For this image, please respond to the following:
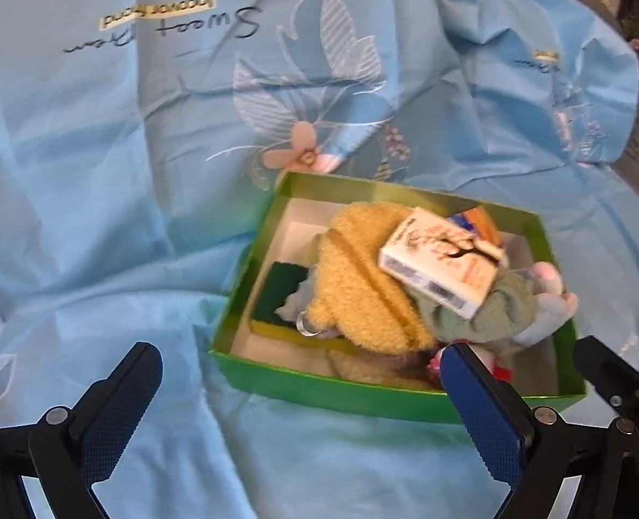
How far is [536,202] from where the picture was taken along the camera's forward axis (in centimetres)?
43.8

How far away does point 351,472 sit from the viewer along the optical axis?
21.0 centimetres

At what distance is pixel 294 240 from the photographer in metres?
0.355

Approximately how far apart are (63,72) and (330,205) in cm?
29.3

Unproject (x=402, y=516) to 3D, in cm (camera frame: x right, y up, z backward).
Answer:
(6.3, -18.8, -18.5)

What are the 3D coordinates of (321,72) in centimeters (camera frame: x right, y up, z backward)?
(0.3, 17.1, -27.0)

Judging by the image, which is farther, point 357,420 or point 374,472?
point 357,420

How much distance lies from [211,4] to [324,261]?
0.781ft

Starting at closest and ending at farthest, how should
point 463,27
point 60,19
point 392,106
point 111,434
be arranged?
point 111,434, point 60,19, point 392,106, point 463,27

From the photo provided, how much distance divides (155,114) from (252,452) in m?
0.276

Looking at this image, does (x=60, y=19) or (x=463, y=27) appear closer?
(x=60, y=19)

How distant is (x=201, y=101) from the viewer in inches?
9.57

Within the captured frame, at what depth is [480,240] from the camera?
216mm

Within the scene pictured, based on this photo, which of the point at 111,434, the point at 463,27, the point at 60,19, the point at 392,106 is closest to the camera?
the point at 111,434

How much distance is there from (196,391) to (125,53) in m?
0.286

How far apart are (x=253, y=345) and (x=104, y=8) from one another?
0.326 metres

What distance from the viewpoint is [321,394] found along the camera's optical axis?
0.215 m

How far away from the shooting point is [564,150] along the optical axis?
50.0cm

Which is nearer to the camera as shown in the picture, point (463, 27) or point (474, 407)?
point (474, 407)

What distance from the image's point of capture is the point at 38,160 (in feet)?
0.671

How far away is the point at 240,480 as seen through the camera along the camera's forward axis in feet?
0.661

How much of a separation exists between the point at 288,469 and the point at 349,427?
0.056 m

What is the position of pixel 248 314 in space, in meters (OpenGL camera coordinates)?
(-0.057, -0.045, -0.262)
